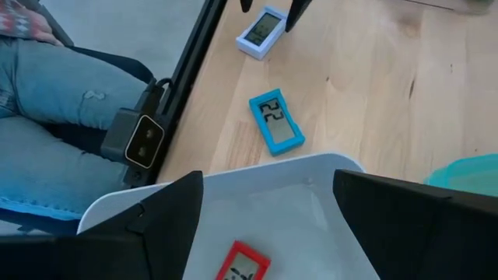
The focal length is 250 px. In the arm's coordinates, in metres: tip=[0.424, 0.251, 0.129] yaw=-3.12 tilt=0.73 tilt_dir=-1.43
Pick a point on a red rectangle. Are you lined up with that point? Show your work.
Red rectangle: pixel (242, 263)
Where the gripper would land if it went straight down: (275, 210)
Offset right in the picture ≈ -0.030 m
Offset up in the picture ≈ -0.044 m
Picture right, in the arm's axes = (cos(yaw), sin(yaw)) = (cos(-3.12), sin(-3.12)) = (-1.000, -0.022)
Picture up, in the arm's axes = (-sin(yaw), cos(yaw)) = (0.022, -1.000)
Move = offset right × picture right + offset up × picture up = -0.030 × (-1.000, -0.022) + (-0.044) × (0.022, -1.000) = (0.029, 0.045) m
New position = tip + move = (0.424, 0.251) + (0.029, 0.045) = (0.453, 0.296) m
Distance to move = √(0.029² + 0.045²) = 0.054 m
Lined up (within 0.02 m)? 0.054 ≥ 0.02, so no
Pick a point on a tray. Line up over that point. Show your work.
Tray: pixel (312, 186)
Where the gripper would land if it went straight down: (275, 210)
Offset right in the picture ≈ 0.035 m
Offset up in the picture ≈ 0.021 m
Picture right, in the arm's axes = (cos(yaw), sin(yaw)) = (cos(-3.12), sin(-3.12)) = (-1.000, -0.022)
Picture up, in the arm's axes = (-sin(yaw), cos(yaw)) = (0.022, -1.000)
Move = offset right × picture right + offset up × picture up = 0.035 × (-1.000, -0.022) + 0.021 × (0.022, -1.000) = (-0.035, -0.022) m
New position = tip + move = (0.424, 0.251) + (-0.035, -0.022) = (0.389, 0.229) m
Distance to move = √((-0.035)² + (-0.022)²) = 0.041 m
Lined up before the move (within 0.02 m)? 0.041 ≥ 0.02, so no
